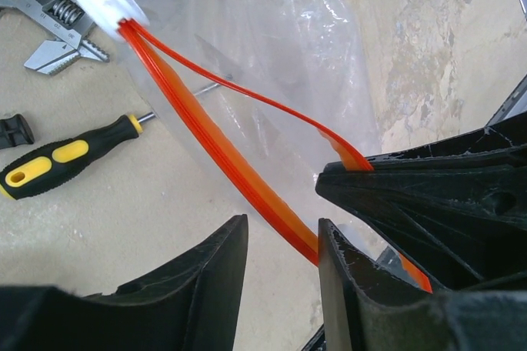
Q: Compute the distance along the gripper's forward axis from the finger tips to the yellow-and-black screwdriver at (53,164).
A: The yellow-and-black screwdriver at (53,164): 8.0cm.
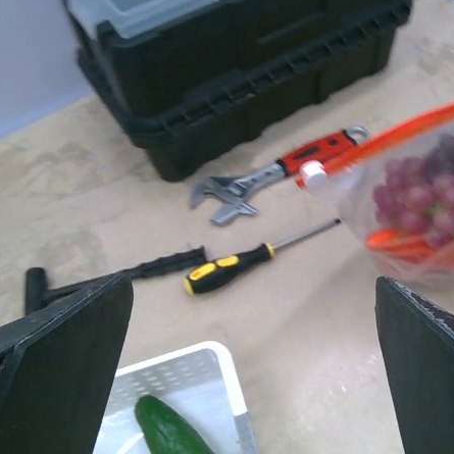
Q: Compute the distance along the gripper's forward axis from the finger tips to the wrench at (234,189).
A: The wrench at (234,189): 30.7cm.
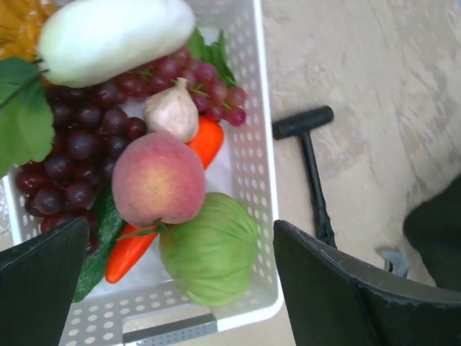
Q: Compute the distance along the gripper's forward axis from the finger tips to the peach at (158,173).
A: The peach at (158,173): 5.7cm.
